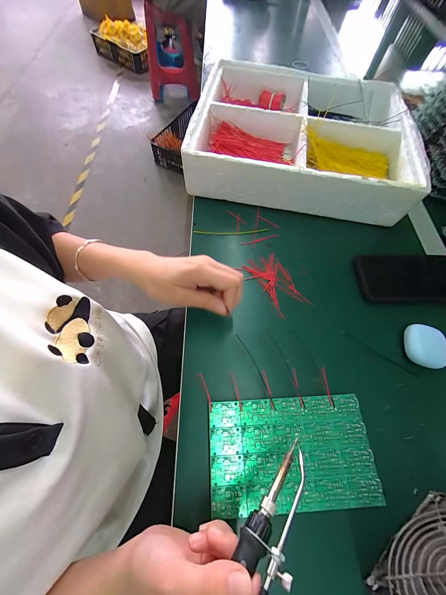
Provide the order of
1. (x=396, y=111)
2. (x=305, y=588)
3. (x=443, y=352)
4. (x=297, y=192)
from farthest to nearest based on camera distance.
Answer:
1. (x=396, y=111)
2. (x=297, y=192)
3. (x=443, y=352)
4. (x=305, y=588)

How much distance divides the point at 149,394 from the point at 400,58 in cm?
173.2

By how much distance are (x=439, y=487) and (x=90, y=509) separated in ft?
1.20

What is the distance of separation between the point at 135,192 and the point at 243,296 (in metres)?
1.74

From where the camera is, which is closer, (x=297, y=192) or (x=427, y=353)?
(x=427, y=353)

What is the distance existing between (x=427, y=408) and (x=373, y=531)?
0.15 m

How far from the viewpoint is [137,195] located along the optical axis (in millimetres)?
1707

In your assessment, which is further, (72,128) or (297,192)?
(72,128)

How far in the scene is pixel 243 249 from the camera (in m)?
0.36

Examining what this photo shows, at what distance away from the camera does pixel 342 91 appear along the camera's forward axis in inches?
17.65

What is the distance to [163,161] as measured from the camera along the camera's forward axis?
161.7 cm

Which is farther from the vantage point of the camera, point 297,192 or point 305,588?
point 297,192

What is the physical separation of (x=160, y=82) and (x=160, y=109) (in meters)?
0.29

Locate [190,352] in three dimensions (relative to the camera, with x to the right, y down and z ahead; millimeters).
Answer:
(-47, 80, 321)

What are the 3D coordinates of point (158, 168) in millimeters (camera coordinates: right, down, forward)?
(-481, -968, 1662)

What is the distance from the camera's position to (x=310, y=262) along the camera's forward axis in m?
0.36

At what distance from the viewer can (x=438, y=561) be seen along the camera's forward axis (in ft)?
0.60

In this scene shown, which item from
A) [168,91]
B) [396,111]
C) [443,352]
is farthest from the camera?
[168,91]

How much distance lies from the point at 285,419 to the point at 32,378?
0.24 meters

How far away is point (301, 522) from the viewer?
244 mm

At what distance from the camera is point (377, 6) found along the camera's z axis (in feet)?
3.92

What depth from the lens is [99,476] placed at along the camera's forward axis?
0.23 meters

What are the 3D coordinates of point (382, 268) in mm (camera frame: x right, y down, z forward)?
(254, -47, 354)
